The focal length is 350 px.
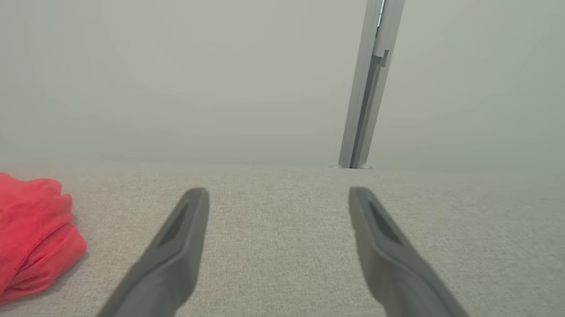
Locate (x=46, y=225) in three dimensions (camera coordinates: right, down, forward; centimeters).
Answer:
(-17.2, 4.9, 25.3)

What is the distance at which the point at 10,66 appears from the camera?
655mm

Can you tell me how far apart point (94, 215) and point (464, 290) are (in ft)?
1.105

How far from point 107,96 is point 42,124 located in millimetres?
149

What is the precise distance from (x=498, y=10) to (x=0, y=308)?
2.869 ft

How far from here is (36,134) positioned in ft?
2.343

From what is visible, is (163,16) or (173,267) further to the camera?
(163,16)

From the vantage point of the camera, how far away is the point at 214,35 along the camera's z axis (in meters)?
0.670

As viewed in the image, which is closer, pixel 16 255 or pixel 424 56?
pixel 16 255

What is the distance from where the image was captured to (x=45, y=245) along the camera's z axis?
9.65 inches

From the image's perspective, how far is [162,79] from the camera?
27.31 inches

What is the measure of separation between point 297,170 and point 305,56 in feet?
1.019

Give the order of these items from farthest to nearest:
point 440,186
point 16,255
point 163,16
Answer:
point 163,16 > point 440,186 > point 16,255

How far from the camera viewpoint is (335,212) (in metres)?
0.372

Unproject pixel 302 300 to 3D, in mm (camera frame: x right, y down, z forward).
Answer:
(15, 106, 256)

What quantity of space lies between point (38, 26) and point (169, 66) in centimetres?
23.5

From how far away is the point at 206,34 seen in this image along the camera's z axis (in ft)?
2.192

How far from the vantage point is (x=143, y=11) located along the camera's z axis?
0.641 meters

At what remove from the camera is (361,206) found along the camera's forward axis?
0.310ft

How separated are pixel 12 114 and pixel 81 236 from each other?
57.6 cm

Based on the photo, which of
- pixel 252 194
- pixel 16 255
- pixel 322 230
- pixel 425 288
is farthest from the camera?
pixel 252 194

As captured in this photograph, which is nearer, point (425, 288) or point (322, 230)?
point (425, 288)

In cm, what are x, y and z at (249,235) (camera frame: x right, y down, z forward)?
(-3.0, 7.1, 32.3)
